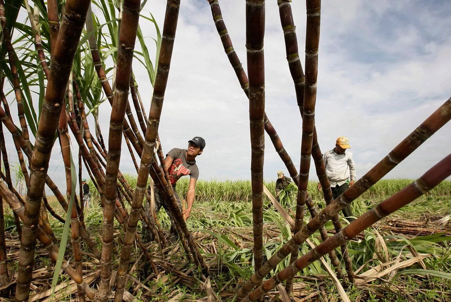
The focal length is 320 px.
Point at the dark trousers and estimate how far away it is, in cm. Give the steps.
Pixel: (166, 207)
Edges: (154, 187), (178, 236)
Size in the image = √((178 - 154)² + (236 - 187)²) = 55 px
Real size ≈ 76.4 cm
Distance = focal length × real size / size in the image = 320 × 76.4 / 55 = 444.5 cm
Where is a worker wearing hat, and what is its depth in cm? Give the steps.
Pixel: (180, 169)
Edges: (170, 239), (193, 137)
Size in the image = √((193 - 170)² + (239 - 137)²) = 105 px
Real size ≈ 151.7 cm
Distance = focal length × real size / size in the image = 320 × 151.7 / 105 = 462.3 cm
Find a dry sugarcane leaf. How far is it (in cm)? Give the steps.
Pixel: (388, 270)
Edges: (355, 282), (430, 254)
Size in the image = √((430 - 355)² + (282 - 254)²) = 80 px
Real size ≈ 63.3 cm
Distance = focal length × real size / size in the image = 320 × 63.3 / 80 = 253.2 cm
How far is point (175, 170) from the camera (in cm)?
445.2
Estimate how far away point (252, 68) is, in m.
1.21
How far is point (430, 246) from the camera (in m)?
3.04
